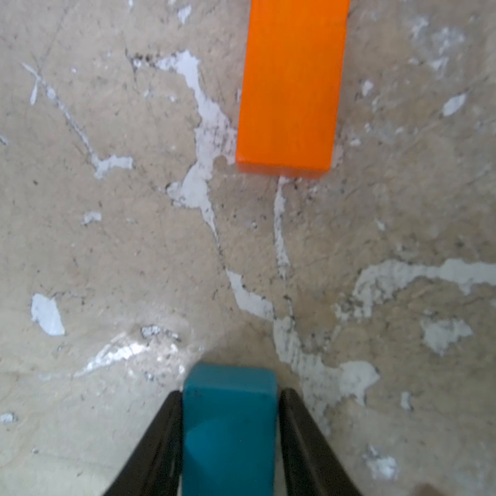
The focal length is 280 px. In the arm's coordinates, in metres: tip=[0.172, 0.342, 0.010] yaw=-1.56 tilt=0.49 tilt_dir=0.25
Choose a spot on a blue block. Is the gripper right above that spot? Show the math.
Blue block: at (230, 397)
Spot straight below the gripper: (231, 406)
Gap right in the picture: about 0.001 m
Gap up in the picture: about 0.008 m
Picture right, in the arm's axes = (cos(yaw), sin(yaw)) = (cos(-1.56), sin(-1.56)) = (0.011, -1.000)
Picture up, in the arm's axes = (-sin(yaw), cos(yaw)) = (1.000, 0.011)
Move = gap right * picture right + gap up * picture up = 0.001 * (0.011, -1.000) + 0.008 * (1.000, 0.011) = (0.008, -0.001) m
New position = tip + move = (0.172, 0.342) + (0.008, -0.001) = (0.180, 0.341) m
Distance to move = sqrt(0.008^2 + (-0.001)^2) = 0.008 m
Lined up (within 0.02 m)? 0.008 < 0.02, so yes
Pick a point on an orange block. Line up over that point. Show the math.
Orange block: at (296, 29)
Spot straight below the gripper: (231, 406)
Gap right in the picture: about 0.020 m
Gap up in the picture: about 0.110 m
Picture right, in the arm's axes = (cos(yaw), sin(yaw)) = (cos(-1.56), sin(-1.56)) = (0.011, -1.000)
Picture up, in the arm's axes = (-sin(yaw), cos(yaw)) = (1.000, 0.011)
Move = gap right * picture right + gap up * picture up = 0.020 * (0.011, -1.000) + 0.110 * (1.000, 0.011) = (0.110, -0.019) m
New position = tip + move = (0.172, 0.342) + (0.110, -0.019) = (0.282, 0.323) m
Distance to move = sqrt(0.110^2 + (-0.019)^2) = 0.112 m
Already lined up (within 0.02 m)? 0.112 >= 0.02, so no
